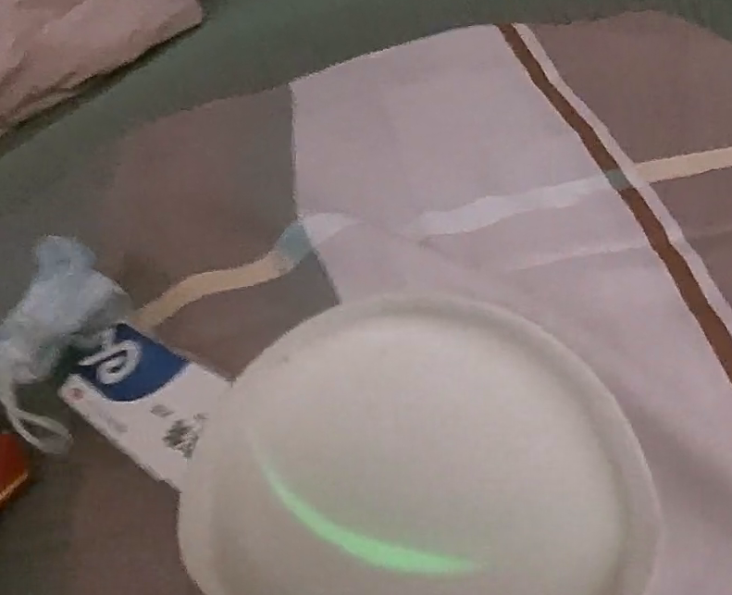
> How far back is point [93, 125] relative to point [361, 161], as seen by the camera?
~6 inches.
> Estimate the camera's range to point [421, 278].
~9 inches.
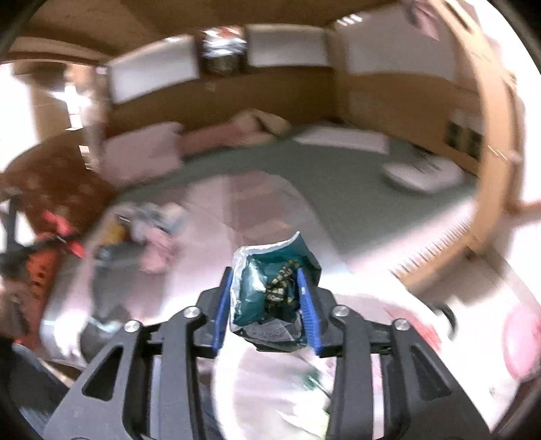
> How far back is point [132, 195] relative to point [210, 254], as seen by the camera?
~14 inches.
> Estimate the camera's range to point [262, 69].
~50 inches.
